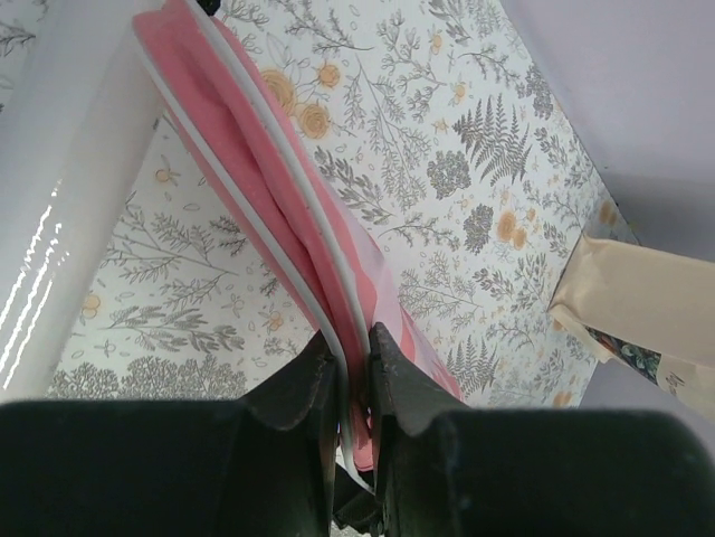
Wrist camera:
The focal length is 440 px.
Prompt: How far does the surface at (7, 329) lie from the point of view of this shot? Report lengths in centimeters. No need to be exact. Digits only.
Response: 22

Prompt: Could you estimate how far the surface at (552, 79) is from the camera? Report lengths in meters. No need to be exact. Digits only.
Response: 0.55

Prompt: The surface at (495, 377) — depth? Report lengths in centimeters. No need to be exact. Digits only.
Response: 65

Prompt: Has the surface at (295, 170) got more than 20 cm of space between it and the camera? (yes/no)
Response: No.

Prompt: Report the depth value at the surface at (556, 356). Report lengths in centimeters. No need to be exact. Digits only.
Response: 76

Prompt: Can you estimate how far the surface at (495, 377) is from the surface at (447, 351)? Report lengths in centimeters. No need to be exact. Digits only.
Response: 14

